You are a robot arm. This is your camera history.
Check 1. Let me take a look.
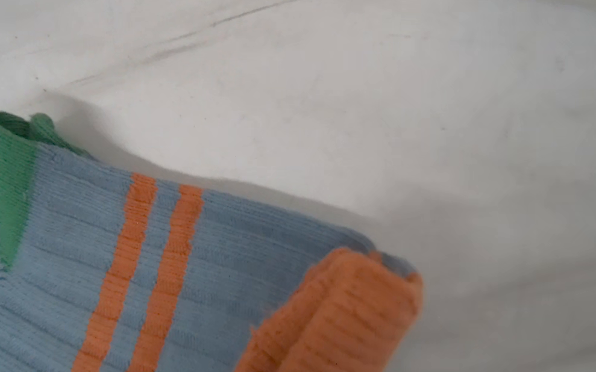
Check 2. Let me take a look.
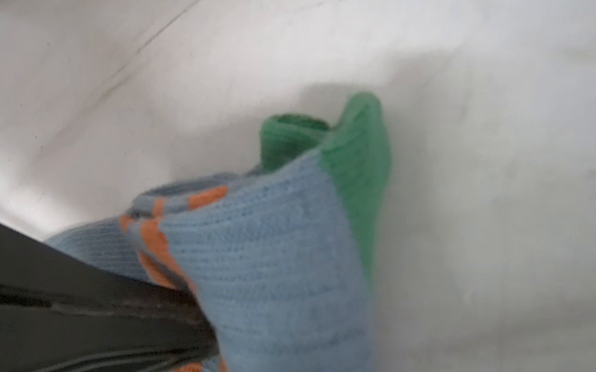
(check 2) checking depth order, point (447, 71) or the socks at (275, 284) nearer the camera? The socks at (275, 284)
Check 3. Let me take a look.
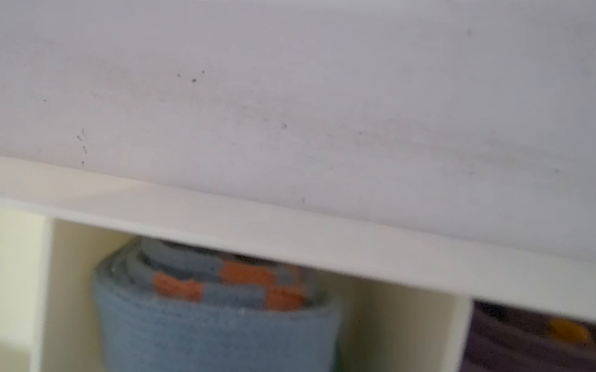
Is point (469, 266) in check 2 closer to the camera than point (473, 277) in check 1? Yes
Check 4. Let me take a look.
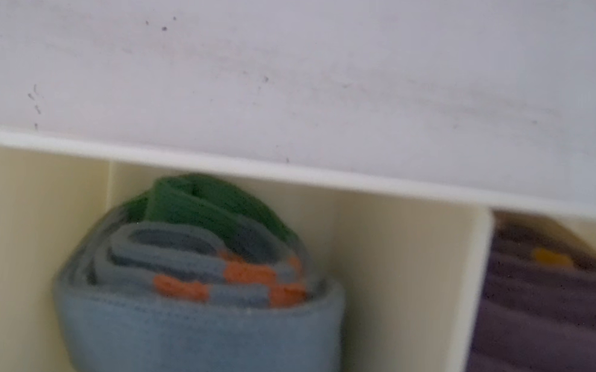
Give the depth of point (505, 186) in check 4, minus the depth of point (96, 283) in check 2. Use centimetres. 5.9 centimeters
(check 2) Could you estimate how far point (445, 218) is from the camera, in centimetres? 9.6 centimeters
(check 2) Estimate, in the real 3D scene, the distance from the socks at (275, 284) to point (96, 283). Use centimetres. 4.1 centimeters
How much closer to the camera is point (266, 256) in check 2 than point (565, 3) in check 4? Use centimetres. 6.7 centimeters
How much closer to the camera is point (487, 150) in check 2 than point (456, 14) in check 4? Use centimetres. 4.3 centimeters
